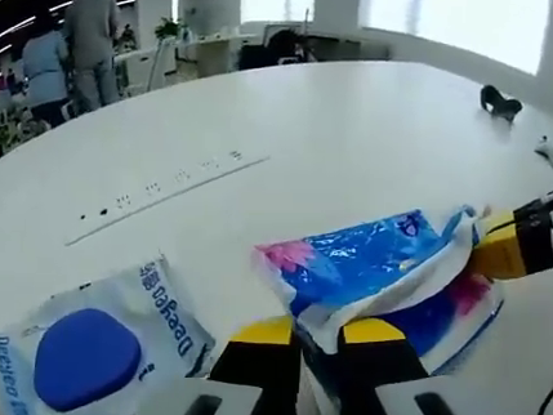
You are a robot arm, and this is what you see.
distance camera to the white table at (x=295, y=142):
41.3 cm
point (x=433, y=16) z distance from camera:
157.1 cm
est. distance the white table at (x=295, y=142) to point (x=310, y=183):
11.3 cm
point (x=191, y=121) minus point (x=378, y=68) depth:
-49.1 cm
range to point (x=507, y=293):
18.1 cm
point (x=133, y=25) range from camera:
386.2 cm
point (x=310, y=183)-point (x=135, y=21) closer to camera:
Point (x=310, y=183)
